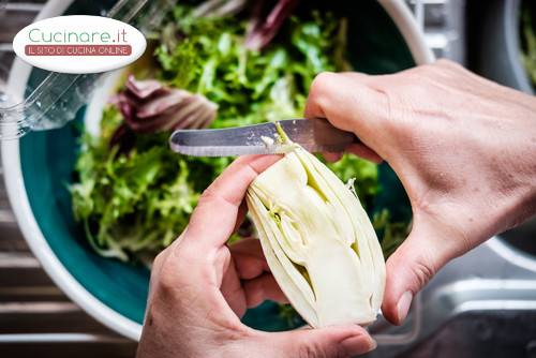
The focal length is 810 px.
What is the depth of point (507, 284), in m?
0.644
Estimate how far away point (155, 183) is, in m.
0.596
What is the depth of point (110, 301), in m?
0.573
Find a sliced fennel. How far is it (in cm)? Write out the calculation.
Location: (317, 241)
Endpoints: (279, 162), (360, 323)
Size in pixels = √((360 - 279)² + (323 - 162)²) = 180 px
True size ≈ 10.5 cm
Distance = focal length · true size / size in pixels = 810 · 10.5 / 180 = 47.2 cm
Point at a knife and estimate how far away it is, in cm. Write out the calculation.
Location: (262, 138)
Endpoints: (169, 143), (354, 136)
Size in pixels = √((354 - 169)² + (143 - 136)²) = 185 px
True size ≈ 11.5 cm
Distance = focal length · true size / size in pixels = 810 · 11.5 / 185 = 50.4 cm
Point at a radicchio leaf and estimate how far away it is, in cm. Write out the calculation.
Location: (158, 110)
Endpoints: (121, 113), (217, 105)
Size in pixels = √((217 - 121)² + (113 - 105)²) = 96 px
True size ≈ 6.9 cm
Distance = focal length · true size / size in pixels = 810 · 6.9 / 96 = 58.2 cm
